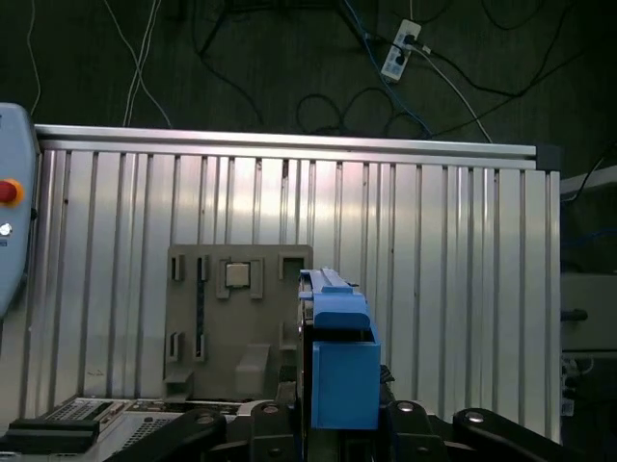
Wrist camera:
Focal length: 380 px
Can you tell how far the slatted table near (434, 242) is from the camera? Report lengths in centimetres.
About 56.7 cm.

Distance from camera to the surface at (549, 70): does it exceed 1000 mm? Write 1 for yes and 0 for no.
1

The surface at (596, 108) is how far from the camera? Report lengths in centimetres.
About 145.2 cm.

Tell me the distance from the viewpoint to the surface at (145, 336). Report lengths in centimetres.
About 54.5 cm.

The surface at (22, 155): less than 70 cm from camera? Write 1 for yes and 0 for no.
1

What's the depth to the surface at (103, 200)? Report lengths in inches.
About 21.8 in.

